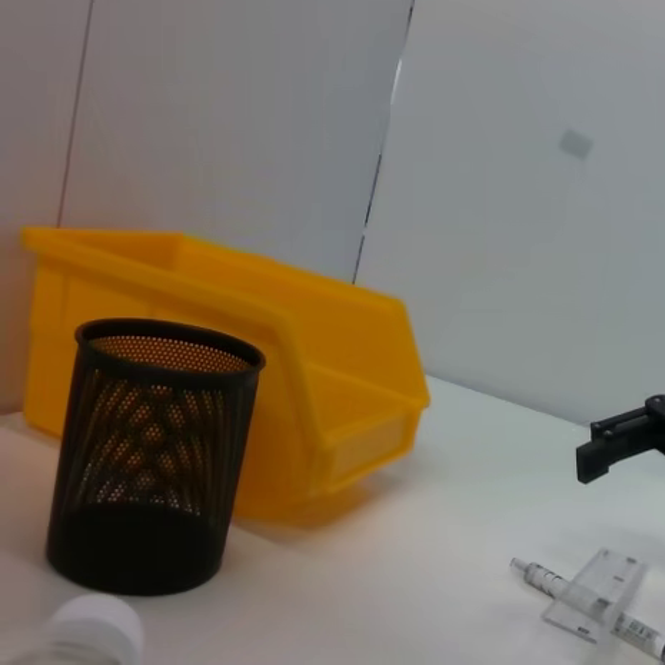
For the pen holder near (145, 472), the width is 77 millimetres.
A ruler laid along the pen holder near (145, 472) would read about 129 millimetres.
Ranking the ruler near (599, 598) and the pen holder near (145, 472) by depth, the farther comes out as the ruler.
